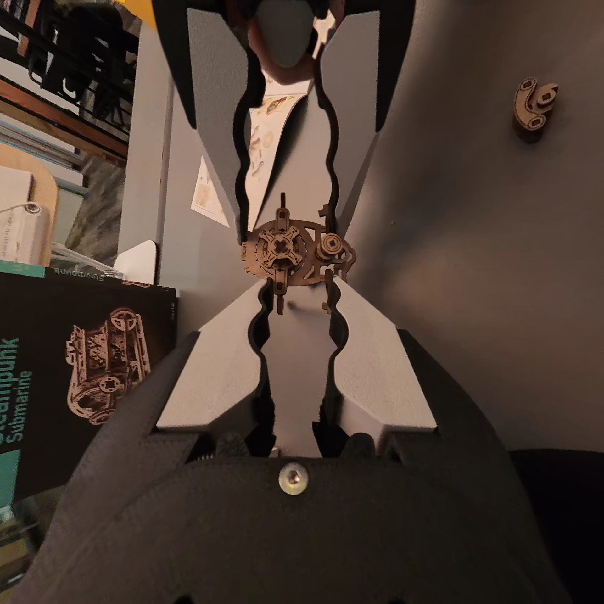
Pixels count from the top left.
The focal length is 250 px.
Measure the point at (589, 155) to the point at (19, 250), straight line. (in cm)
about 46.7 centimeters
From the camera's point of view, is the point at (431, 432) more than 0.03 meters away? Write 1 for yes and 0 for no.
1
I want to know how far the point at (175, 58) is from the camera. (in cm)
about 10.8 centimeters
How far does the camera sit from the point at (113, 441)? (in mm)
about 60 millimeters
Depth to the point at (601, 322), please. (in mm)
about 121 millimeters
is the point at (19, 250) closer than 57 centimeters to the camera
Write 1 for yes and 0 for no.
1
